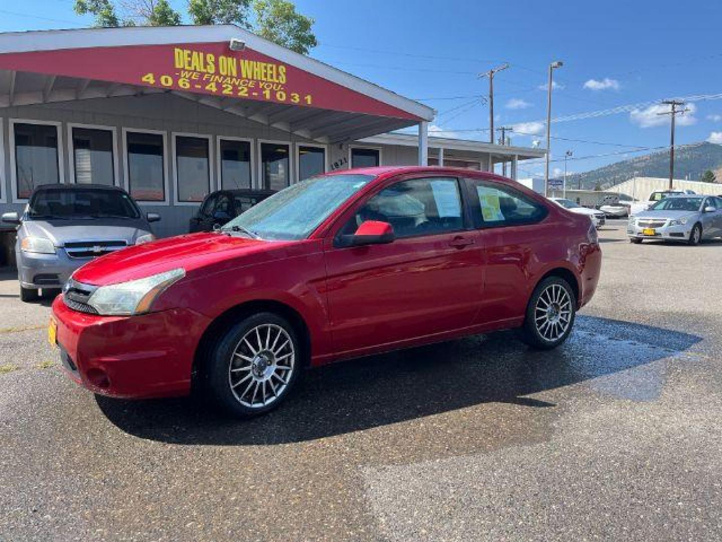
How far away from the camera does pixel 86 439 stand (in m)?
3.31

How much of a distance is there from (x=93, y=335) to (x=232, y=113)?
1226 cm

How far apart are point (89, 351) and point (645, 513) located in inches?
117

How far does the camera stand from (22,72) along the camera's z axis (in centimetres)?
891

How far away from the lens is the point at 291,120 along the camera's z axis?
1463 centimetres

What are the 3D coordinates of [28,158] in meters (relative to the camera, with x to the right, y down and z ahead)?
(-7.33, -2.48, 12.38)

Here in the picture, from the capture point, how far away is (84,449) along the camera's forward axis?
3186 millimetres

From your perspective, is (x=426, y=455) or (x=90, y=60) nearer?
(x=426, y=455)

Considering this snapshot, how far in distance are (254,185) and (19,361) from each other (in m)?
11.2

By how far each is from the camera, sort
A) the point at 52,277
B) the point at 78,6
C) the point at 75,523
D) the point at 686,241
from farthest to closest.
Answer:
the point at 78,6 → the point at 686,241 → the point at 52,277 → the point at 75,523

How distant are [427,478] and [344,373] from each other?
1.72 m

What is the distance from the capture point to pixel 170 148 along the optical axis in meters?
14.0

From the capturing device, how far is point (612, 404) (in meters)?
3.88

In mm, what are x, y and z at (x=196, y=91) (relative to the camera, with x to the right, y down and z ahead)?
(-2824, -3092, 9672)

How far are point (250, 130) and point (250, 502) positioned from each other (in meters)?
13.7

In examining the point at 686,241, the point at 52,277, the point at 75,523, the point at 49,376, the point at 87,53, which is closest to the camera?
the point at 75,523

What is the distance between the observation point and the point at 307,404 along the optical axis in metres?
3.85

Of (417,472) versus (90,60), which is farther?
(90,60)

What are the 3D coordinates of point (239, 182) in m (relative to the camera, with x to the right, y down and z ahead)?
(-3.31, -2.41, 15.31)

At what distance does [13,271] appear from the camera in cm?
1093

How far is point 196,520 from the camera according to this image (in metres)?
2.53

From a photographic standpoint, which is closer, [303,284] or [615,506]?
[615,506]

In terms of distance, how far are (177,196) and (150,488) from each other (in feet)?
40.4
